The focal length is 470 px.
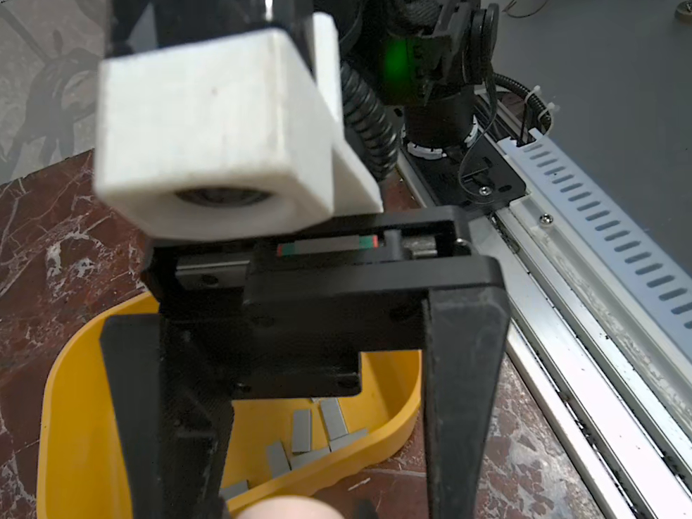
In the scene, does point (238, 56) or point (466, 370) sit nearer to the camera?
point (238, 56)

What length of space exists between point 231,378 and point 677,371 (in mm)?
284

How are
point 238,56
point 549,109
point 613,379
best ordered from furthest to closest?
1. point 549,109
2. point 613,379
3. point 238,56

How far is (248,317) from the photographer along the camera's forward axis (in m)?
0.135

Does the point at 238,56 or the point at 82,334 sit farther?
the point at 82,334

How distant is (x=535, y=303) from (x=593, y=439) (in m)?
0.092

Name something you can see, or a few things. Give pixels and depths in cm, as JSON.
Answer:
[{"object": "yellow tray", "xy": [74, 456], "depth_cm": 30.0}]

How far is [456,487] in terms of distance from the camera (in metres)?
0.112

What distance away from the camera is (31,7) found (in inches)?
21.71

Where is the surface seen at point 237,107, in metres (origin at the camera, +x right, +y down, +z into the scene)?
(-0.015, -0.019, 0.062)

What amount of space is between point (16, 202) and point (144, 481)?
60.3cm

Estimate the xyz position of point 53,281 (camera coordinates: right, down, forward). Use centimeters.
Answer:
(-30.8, 2.1, 46.8)

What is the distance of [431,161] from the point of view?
45.2cm

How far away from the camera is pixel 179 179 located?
6.3 cm

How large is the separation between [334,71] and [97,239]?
1.634 ft

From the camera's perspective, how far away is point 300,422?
324 mm

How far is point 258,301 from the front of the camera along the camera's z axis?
12.8cm

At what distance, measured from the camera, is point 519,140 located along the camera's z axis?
46.5cm
